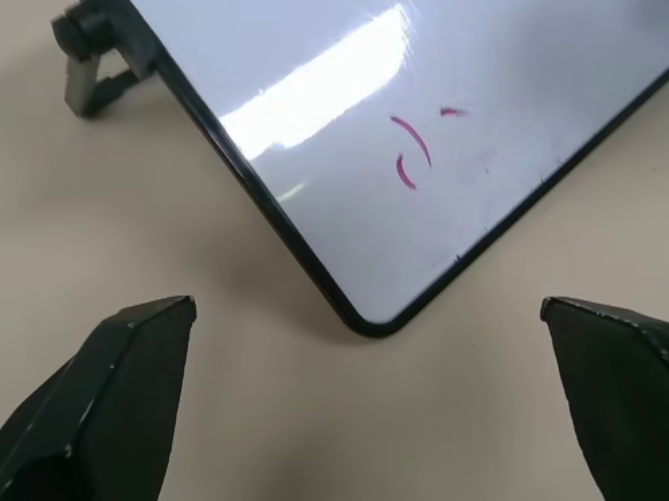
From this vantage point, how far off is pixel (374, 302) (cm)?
15.3 cm
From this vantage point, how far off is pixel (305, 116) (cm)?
15.8 cm
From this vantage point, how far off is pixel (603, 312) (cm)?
8.6 cm
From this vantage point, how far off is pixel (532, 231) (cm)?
17.7 cm
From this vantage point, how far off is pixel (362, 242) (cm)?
15.7 cm
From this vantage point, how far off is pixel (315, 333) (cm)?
15.9 cm
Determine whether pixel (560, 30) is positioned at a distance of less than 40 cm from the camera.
yes
